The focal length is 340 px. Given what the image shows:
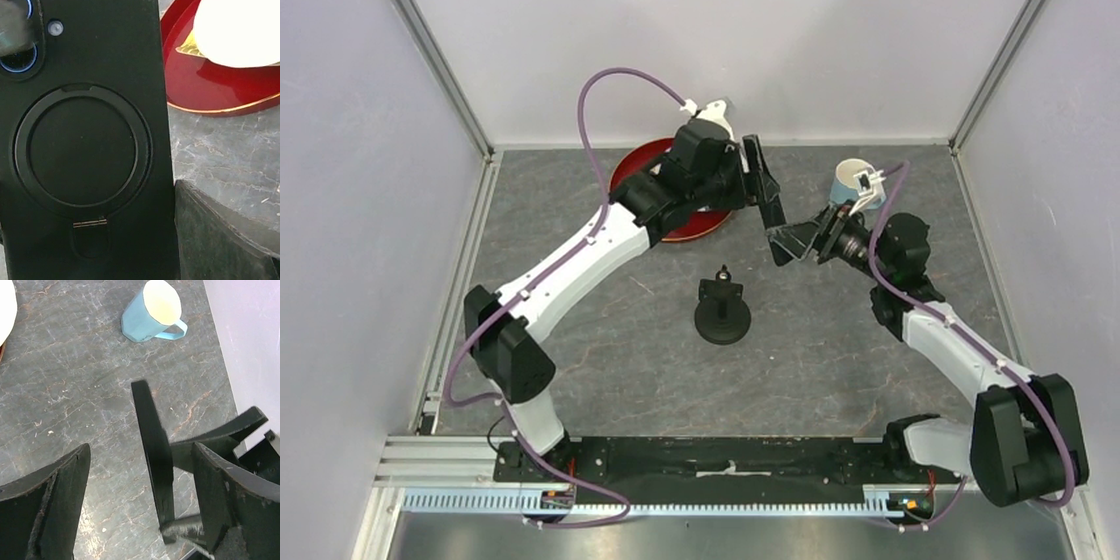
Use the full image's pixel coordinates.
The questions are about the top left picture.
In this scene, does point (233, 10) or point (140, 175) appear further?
point (233, 10)

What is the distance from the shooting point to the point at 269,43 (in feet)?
1.243

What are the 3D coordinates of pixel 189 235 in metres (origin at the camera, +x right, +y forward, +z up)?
(0.017, 0.126, -0.034)

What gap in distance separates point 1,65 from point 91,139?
46mm

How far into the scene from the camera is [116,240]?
0.472 feet

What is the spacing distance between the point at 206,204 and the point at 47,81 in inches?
2.97

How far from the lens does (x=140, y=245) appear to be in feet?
0.479

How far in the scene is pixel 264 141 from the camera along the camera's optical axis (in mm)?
386

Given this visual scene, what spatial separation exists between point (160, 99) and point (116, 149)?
0.089 feet

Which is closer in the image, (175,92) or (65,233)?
(65,233)

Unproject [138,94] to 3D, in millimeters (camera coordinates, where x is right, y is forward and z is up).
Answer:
(-1, 139, 19)

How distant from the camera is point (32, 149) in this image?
0.441 feet

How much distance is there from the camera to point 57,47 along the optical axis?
0.433 ft

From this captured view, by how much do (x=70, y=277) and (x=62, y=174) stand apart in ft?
0.146

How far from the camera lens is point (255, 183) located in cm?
36.8

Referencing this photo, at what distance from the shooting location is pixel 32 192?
13.5cm

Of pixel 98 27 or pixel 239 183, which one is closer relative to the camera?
pixel 98 27
